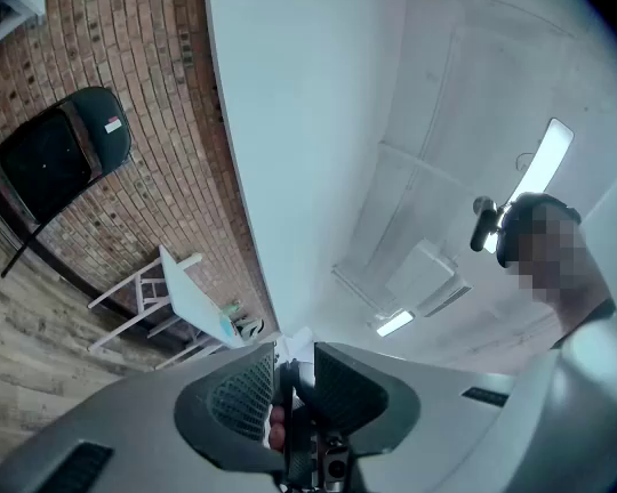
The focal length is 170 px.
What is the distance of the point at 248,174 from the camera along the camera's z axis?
40.25 inches

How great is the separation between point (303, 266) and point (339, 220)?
790mm

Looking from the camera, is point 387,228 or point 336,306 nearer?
point 387,228

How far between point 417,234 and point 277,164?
6.540 ft

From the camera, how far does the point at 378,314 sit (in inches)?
112.08

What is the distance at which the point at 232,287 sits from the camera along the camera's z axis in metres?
1.786

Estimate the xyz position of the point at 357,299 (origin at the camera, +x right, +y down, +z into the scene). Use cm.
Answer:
(93.3, 99.8, 315.3)

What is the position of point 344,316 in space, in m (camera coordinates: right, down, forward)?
(0.913, 1.732, 4.064)

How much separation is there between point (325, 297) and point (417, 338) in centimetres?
231.0

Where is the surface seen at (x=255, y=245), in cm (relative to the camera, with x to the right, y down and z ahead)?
(-47.7, -0.9, 150.9)

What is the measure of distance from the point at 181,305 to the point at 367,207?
2.463 metres

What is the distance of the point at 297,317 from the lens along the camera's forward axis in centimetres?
389.0

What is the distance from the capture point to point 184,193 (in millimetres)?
910

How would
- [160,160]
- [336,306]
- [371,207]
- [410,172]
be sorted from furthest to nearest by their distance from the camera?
[336,306] → [371,207] → [410,172] → [160,160]

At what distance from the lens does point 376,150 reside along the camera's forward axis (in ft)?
5.970

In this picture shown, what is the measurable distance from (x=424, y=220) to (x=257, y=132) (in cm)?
209.0

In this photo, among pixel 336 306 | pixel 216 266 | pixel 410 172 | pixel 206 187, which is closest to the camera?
pixel 206 187

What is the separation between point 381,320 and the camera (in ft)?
9.671

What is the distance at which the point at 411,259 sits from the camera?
186.1 cm

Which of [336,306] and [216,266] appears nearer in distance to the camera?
[216,266]

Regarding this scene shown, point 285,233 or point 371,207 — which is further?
point 371,207

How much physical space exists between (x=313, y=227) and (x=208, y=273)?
1.193m

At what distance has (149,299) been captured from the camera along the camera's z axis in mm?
732
